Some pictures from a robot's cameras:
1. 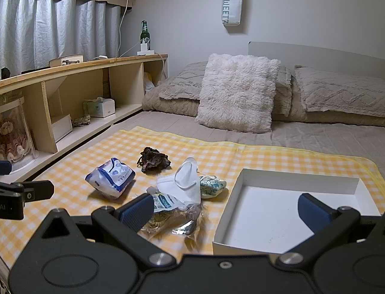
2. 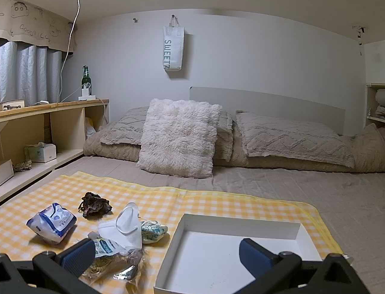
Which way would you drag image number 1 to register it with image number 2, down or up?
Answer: Down
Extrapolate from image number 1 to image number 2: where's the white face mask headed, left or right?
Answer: Left
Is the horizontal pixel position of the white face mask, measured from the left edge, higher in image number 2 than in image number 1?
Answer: No
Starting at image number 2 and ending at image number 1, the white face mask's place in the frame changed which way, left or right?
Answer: Right
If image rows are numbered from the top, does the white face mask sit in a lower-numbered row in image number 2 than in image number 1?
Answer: No
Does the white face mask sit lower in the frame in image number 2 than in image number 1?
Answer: Yes
